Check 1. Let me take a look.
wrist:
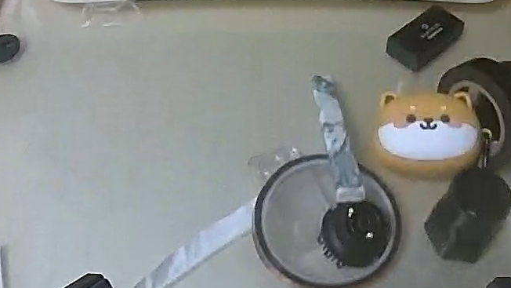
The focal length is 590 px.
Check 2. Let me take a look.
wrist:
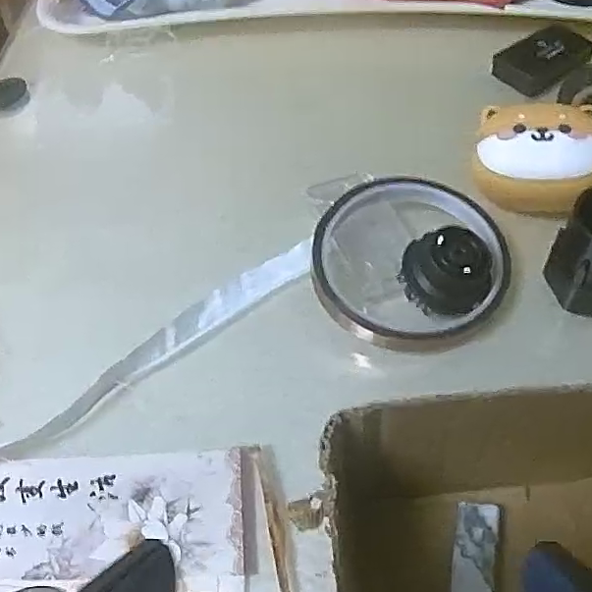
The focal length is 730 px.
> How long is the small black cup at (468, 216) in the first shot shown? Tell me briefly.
0.060 m, roughly.
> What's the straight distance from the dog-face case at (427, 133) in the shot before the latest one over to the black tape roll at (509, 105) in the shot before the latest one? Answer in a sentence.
The distance is about 0.053 m.
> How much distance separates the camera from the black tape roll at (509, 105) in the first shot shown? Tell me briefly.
About 0.334 m.
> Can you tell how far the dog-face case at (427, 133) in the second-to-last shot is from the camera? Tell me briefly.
0.344 m.
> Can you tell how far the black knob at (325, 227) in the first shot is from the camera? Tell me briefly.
0.332 m, roughly.
